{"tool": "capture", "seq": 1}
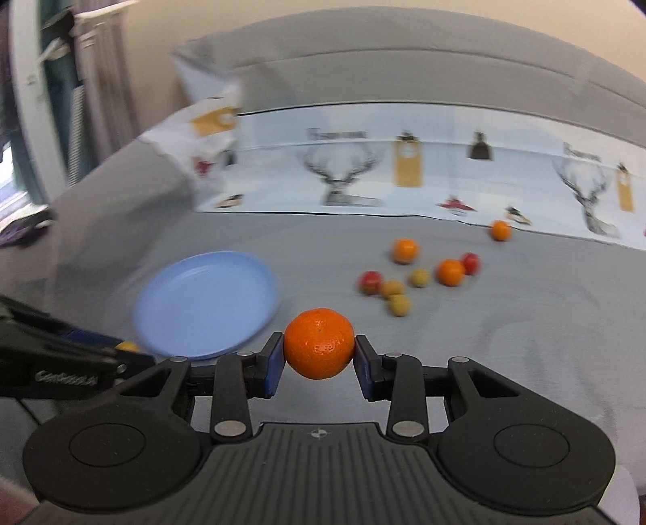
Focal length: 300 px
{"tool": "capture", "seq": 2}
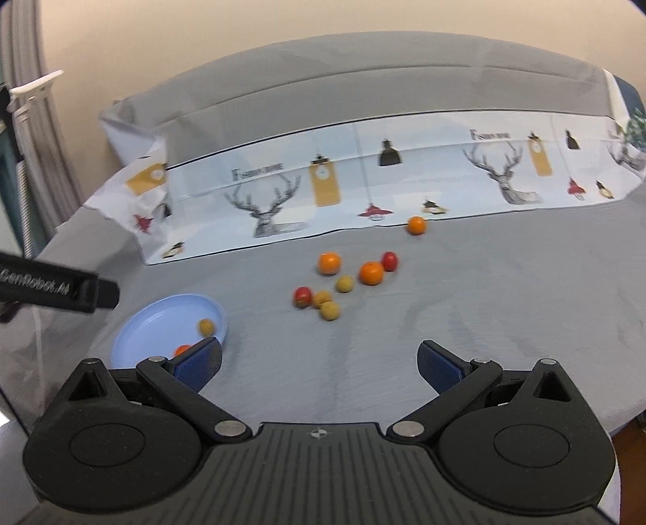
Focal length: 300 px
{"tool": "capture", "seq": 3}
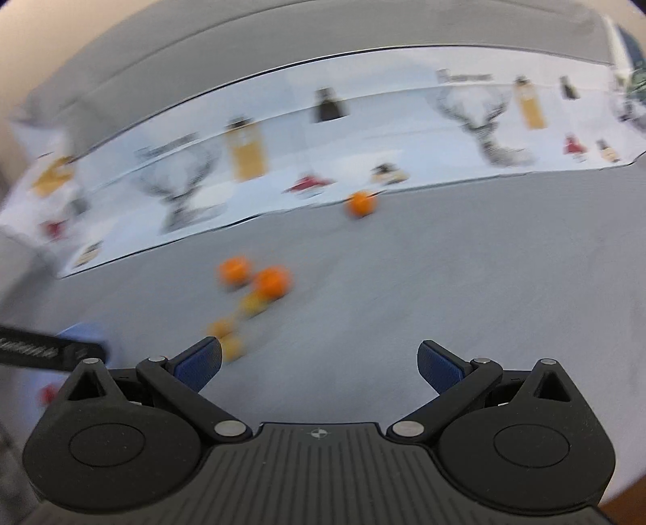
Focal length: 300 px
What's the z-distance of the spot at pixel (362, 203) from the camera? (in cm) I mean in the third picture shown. Estimated at 40.4 centimeters.
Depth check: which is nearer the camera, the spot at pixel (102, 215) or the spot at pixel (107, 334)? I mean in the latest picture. That would be the spot at pixel (107, 334).
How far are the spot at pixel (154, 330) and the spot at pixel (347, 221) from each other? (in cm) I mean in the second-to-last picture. Looks like 43.8 centimeters.
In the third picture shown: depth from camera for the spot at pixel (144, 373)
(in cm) Looks like 7.6 centimeters.
